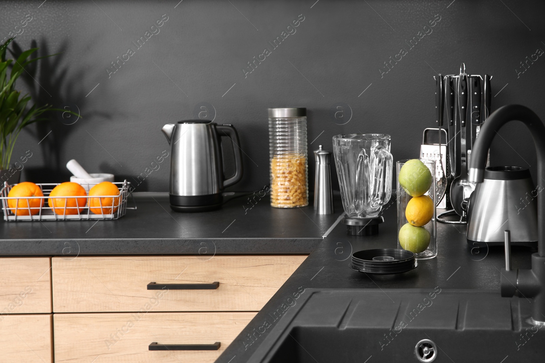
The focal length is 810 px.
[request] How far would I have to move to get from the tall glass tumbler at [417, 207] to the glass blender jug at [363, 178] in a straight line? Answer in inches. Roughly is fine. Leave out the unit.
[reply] 13
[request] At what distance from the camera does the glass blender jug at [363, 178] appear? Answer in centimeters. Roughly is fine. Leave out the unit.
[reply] 186
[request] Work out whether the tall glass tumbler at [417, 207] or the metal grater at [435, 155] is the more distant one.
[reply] metal grater
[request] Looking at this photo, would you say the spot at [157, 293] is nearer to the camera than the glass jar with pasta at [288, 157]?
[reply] Yes
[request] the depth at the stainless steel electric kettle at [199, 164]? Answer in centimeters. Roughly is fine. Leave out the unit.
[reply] 201
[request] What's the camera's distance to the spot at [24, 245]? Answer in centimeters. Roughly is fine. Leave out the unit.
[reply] 177
